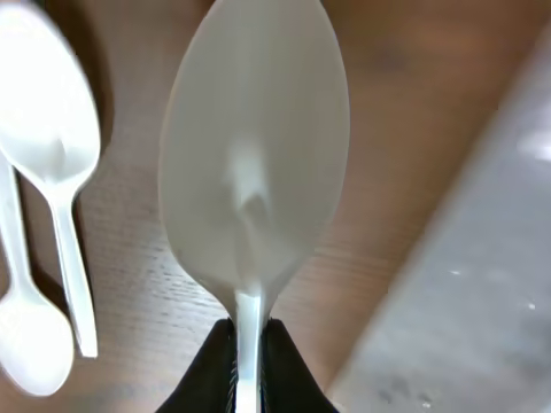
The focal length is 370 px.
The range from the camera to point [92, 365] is 19 centimeters.
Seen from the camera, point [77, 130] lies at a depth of 12 centimeters.
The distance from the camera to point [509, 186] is 16 centimeters.
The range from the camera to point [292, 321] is 19 centimeters.
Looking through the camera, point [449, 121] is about 14 centimeters away.
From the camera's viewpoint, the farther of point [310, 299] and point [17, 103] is point [310, 299].
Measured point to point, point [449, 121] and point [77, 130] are 13 centimeters apart.
